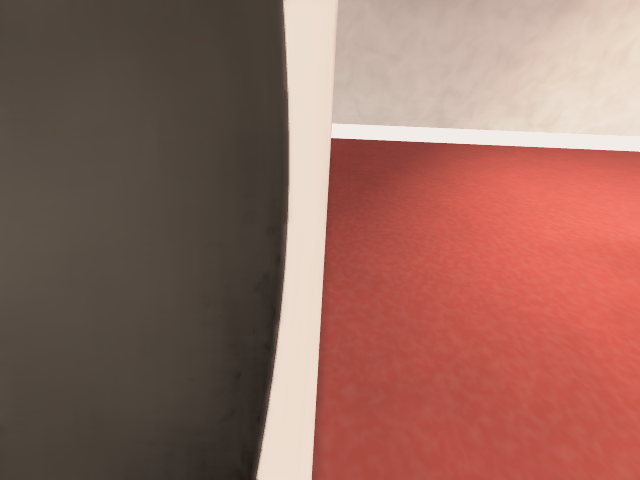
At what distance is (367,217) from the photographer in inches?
77.64

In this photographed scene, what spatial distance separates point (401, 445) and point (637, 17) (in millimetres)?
6820

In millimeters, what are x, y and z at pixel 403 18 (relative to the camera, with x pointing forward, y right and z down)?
(3752, 1344, -3565)

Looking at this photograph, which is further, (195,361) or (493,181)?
(493,181)

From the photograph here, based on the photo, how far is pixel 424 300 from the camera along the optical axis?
1.305 meters

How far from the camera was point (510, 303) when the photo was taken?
1306mm

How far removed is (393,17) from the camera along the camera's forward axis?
3.751m

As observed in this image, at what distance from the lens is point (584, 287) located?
1416 mm

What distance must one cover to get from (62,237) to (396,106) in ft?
17.502

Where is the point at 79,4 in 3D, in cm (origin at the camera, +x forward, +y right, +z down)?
(13.8, -14.2, -14.0)

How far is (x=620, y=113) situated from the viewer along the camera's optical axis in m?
4.385

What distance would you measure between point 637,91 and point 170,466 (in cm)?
760.5

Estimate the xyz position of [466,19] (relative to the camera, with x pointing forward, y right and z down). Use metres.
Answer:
(3.720, 2.338, -3.519)

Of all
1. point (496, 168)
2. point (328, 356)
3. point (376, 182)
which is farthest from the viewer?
point (496, 168)

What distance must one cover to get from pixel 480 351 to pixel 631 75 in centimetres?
645.5

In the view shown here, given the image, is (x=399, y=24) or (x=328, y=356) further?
(x=399, y=24)

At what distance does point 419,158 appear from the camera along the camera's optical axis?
3199 mm

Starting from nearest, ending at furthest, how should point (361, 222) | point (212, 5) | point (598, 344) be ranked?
point (212, 5) → point (598, 344) → point (361, 222)

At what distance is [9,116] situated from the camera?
111 millimetres

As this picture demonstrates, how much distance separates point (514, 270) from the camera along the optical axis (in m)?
1.515

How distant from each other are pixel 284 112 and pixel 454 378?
123.0 cm

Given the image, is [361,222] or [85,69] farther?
[361,222]

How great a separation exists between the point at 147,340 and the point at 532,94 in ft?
20.908
